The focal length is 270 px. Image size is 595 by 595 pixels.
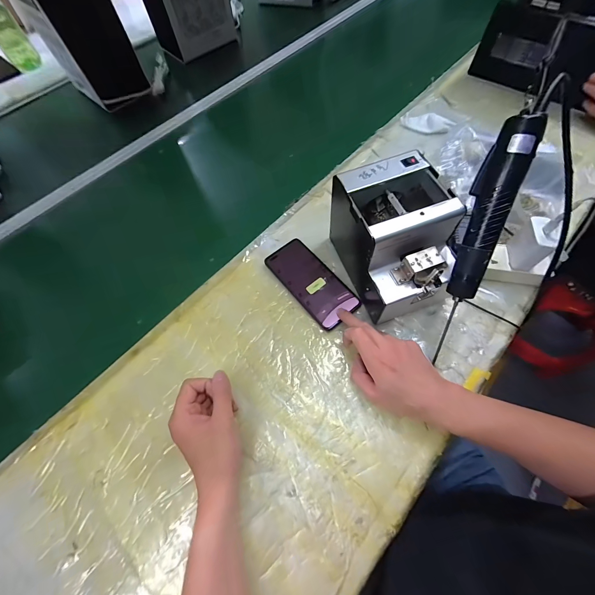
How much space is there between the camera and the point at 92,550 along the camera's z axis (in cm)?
31.5

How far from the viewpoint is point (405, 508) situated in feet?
1.048

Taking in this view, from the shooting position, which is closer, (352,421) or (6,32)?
(352,421)

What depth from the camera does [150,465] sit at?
35.0 cm

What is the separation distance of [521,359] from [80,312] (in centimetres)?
148.9

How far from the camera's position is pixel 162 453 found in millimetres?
357

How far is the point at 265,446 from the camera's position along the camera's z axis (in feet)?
1.154

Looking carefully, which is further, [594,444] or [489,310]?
[489,310]

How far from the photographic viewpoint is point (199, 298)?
452mm

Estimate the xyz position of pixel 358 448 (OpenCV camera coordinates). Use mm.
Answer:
(78, 193, 348)

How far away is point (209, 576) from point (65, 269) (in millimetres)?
810

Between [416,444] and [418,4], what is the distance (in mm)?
1562

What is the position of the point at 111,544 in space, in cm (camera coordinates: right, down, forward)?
(-21.6, 28.7, 31.6)

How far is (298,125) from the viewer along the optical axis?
0.936 metres

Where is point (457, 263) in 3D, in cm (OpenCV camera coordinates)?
(19.8, -4.2, 33.7)

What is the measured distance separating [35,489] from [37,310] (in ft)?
1.589

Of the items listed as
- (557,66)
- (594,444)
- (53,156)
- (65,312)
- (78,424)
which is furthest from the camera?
(53,156)

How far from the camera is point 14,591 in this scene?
1.001 feet

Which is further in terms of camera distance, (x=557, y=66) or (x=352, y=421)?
(x=557, y=66)

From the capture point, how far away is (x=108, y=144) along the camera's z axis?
84.7 cm

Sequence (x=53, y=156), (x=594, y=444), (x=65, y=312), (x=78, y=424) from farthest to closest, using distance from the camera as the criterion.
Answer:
(x=53, y=156) → (x=65, y=312) → (x=78, y=424) → (x=594, y=444)

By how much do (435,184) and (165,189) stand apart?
0.442 metres

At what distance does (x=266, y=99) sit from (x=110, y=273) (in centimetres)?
77.1
